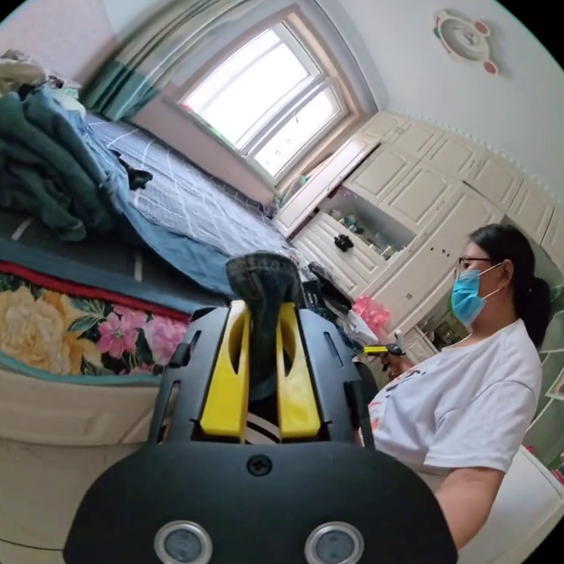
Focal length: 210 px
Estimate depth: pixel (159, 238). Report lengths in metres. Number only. 0.48
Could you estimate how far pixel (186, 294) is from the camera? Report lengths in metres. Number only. 0.39
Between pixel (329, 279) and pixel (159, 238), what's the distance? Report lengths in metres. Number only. 1.06
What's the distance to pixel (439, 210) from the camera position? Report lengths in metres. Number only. 1.86
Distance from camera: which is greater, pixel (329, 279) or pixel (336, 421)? pixel (329, 279)
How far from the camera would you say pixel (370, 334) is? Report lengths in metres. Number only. 1.50
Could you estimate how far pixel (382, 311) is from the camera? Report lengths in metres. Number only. 1.83
